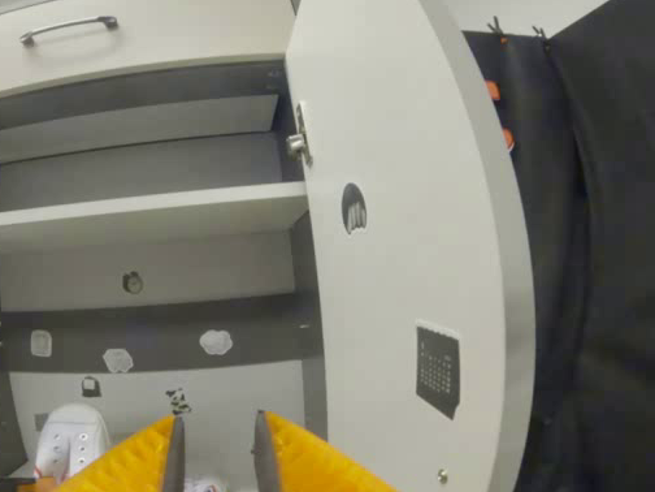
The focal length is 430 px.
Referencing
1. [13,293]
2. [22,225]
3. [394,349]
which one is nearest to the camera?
[394,349]

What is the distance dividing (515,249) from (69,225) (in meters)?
0.378

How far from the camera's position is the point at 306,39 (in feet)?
0.918

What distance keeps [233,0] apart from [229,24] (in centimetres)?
4.2

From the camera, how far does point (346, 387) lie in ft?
0.894

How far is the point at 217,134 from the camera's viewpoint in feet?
1.883

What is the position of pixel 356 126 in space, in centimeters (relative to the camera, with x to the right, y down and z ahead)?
(1.8, -7.0, 21.3)

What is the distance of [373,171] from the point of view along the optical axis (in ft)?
0.654

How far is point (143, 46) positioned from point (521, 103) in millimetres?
868

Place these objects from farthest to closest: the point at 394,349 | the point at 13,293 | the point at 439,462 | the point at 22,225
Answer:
1. the point at 13,293
2. the point at 22,225
3. the point at 394,349
4. the point at 439,462

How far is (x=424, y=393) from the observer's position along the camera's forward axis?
15.7 cm

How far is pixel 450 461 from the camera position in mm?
130

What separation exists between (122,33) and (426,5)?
340 millimetres

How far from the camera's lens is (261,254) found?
0.612m

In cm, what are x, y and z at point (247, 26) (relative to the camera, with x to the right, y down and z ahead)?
(-6.4, -24.2, 35.3)

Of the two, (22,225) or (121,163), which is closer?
(22,225)

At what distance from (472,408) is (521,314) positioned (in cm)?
3.8

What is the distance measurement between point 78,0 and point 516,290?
0.496 m

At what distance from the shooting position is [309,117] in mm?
308

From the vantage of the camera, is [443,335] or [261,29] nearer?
[443,335]

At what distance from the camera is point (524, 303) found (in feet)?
0.367

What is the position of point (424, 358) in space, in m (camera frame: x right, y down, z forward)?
(0.040, 0.049, 0.158)

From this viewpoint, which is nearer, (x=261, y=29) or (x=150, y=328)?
(x=261, y=29)
